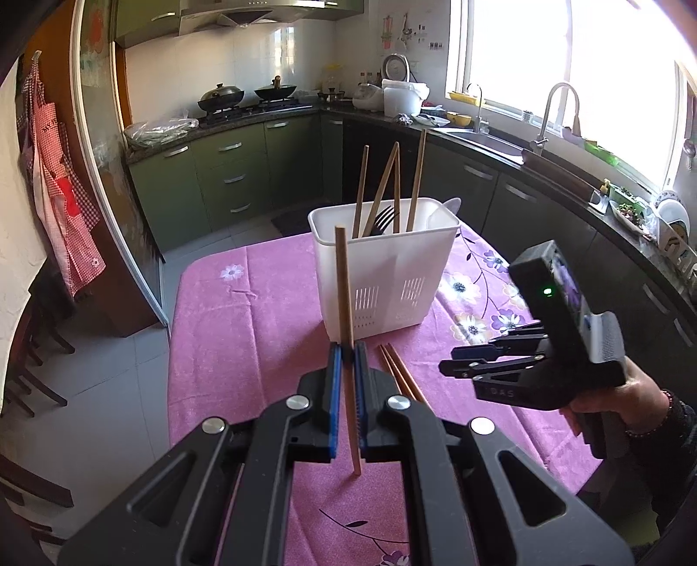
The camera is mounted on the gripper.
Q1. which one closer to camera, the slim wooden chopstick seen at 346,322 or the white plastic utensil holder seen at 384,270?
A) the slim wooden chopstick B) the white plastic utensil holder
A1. A

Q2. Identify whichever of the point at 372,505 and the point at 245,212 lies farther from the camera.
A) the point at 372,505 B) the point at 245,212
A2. B

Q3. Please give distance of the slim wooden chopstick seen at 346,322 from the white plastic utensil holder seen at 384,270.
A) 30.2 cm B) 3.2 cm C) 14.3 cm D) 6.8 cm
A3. C

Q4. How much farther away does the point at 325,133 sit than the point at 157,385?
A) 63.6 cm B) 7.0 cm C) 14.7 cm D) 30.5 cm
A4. A

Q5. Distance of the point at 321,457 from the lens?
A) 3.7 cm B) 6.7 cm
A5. B

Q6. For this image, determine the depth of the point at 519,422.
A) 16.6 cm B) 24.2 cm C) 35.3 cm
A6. B

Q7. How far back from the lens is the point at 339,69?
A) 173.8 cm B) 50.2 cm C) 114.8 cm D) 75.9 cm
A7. A

